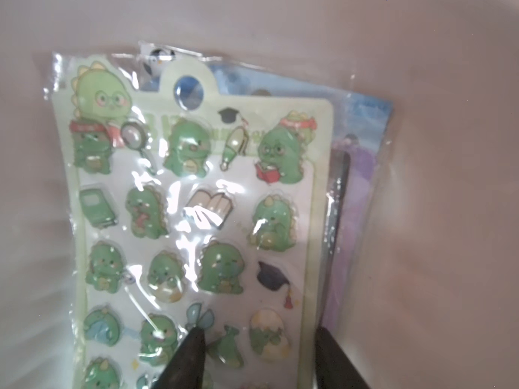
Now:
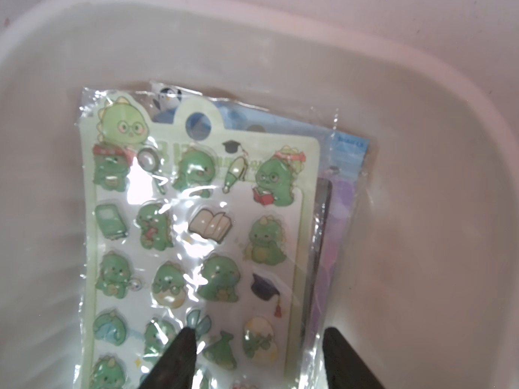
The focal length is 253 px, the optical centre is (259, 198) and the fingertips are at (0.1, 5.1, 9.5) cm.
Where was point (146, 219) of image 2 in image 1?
[136, 204]
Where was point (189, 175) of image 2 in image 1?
[180, 152]
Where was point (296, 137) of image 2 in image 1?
[304, 100]
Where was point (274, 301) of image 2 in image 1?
[284, 292]
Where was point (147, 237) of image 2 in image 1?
[138, 224]
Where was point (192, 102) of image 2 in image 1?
[179, 64]
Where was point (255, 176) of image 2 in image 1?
[257, 149]
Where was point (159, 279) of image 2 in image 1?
[154, 270]
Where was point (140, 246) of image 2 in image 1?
[131, 234]
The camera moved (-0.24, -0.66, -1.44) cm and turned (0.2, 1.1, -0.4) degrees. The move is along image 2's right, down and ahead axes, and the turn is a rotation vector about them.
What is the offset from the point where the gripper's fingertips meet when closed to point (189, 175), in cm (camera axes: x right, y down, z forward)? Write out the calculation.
Same point in image 1: (180, 152)
Lens distortion: small
With the camera's turn undone = (180, 152) rotated by (-0.2, -1.1, 0.4) degrees = (175, 152)
Parallax in y = 152 - 175 = -23 px
Pixels from centre = 152 - 198 = -46 px
Depth = (focal length × move down - pixels from centre × move ahead) / parallax = (253 × (-0.66) - (-46) × (-1.44)) / (-23) = (-166.98 - 66.24) / (-23) = -233.22 / (-23) = 10.1 cm
Right of the camera = (x - centre x) × depth / focal length = (189 - 259) × 10.1 / 253 = -2.8 cm
Down from the camera = (y - centre y) × depth / focal length = (175 - 198) × 10.1 / 253 = -0.9 cm
Offset = (right, down, depth) - fingertips = (-2.8, -0.9, 10.1) - (0.1, 5.1, 9.5) = (-2.9, -6.0, 0.6) cm
Would the fingertips close on that exact spot? no
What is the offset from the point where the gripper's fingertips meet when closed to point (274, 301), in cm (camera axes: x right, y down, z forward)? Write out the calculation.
Same point in image 1: (284, 292)
Lens distortion: small
With the camera's turn undone = (284, 292) rotated by (-0.2, -1.1, 0.4) degrees = (278, 293)
Parallax in y = 293 - 301 = -8 px, too small to triangulate
Depth by eye ≈ 11.6 cm
Right of the camera ≈ 0.7 cm
Down from the camera ≈ 4.4 cm
Offset = (right, down, depth) - fingertips = (0.7, 4.4, 11.6) - (0.1, 5.1, 9.5) = (0.6, -0.7, 2.1) cm
Would the fingertips close on that exact spot? no
